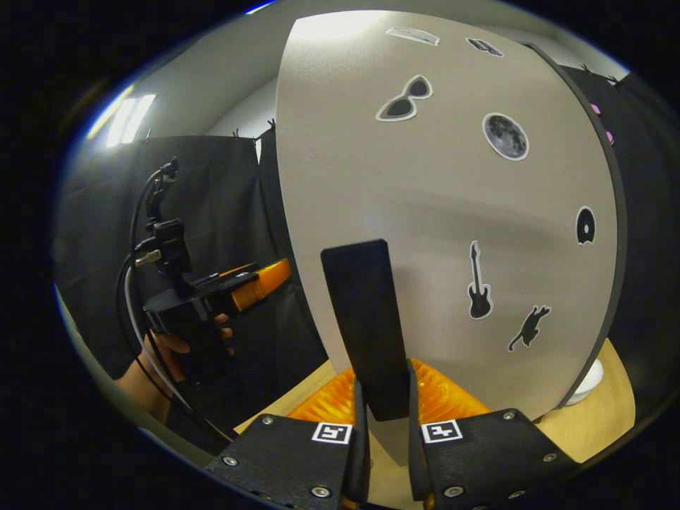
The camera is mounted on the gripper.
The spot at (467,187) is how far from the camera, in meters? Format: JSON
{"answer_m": 0.120}
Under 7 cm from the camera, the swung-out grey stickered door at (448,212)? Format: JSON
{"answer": false}
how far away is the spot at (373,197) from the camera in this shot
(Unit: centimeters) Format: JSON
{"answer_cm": 13.5}
